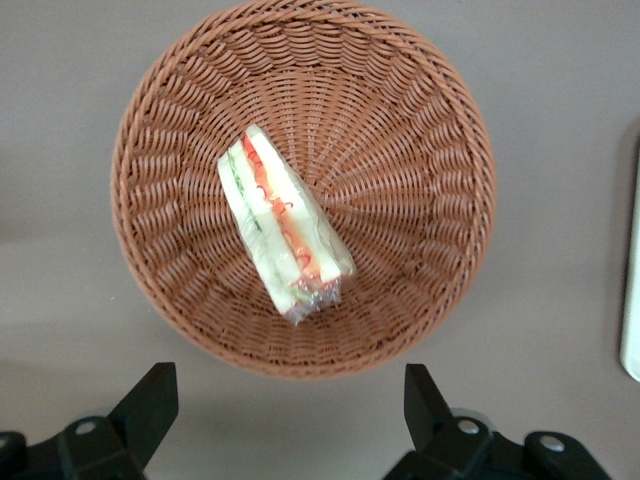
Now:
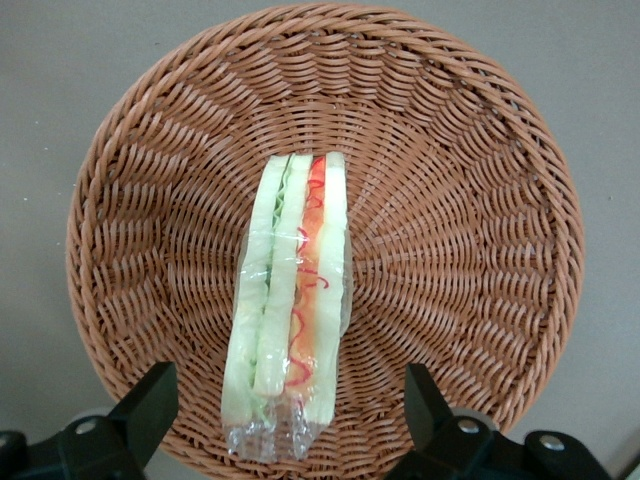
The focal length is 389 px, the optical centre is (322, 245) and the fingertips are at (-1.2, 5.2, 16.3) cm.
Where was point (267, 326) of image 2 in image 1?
[272, 249]
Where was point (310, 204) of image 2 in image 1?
[255, 168]
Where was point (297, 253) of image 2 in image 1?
[265, 201]
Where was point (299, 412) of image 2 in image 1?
[319, 281]
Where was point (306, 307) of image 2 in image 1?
[287, 224]
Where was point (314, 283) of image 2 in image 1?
[283, 209]
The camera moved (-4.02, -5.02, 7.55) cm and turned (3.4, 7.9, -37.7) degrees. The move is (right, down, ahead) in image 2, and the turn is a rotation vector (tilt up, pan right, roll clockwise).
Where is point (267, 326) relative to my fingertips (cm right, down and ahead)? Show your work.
Same point in image 1: (272, 249)
Lens distortion: small
Without the rotation = (272, 249) rotated by (-3.4, -7.9, 37.7) degrees = (221, 221)
Shift in y = 221 - 326 = -105 px
Pixels from centre = 221 - 245 = -24 px
Depth = (focal length * move down - pixels from centre * move ahead) / shift = (389 * (-5.02) - (-24) * 7.55) / (-105) = (-1952.78 - (-181.2)) / (-105) = -1771.58 / (-105) = 16.9 cm
Right of the camera = (x - centre x) * depth / focal length = (267 - 322) * 16.9 / 389 = -2.4 cm
Down from the camera = (y - centre y) * depth / focal length = (326 - 245) * 16.9 / 389 = 3.5 cm
Offset = (right, down, depth) - fingertips = (-2.4, 3.5, 16.9) - (-1.2, 5.2, 16.3) = (-1.2, -1.7, 0.6) cm
Would the fingertips close on that exact spot? maybe
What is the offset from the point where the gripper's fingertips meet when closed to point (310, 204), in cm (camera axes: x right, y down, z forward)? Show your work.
Same point in image 1: (255, 168)
Lens distortion: small
Without the rotation = (255, 168) rotated by (-3.4, -7.9, 37.7) degrees = (259, 146)
Shift in y = 146 - 204 = -58 px
Pixels from centre = 146 - 245 = -99 px
Depth = (focal length * move down - pixels from centre * move ahead) / shift = (389 * (-5.02) - (-99) * 7.55) / (-58) = (-1952.78 - (-747.45)) / (-58) = -1205.33 / (-58) = 20.8 cm
Right of the camera = (x - centre x) * depth / focal length = (310 - 322) * 20.8 / 389 = -0.6 cm
Down from the camera = (y - centre y) * depth / focal length = (204 - 245) * 20.8 / 389 = -2.2 cm
Offset = (right, down, depth) - fingertips = (-0.6, -2.2, 20.8) - (-1.2, 5.2, 16.3) = (0.6, -7.4, 4.5) cm
Would the fingertips close on that exact spot? no
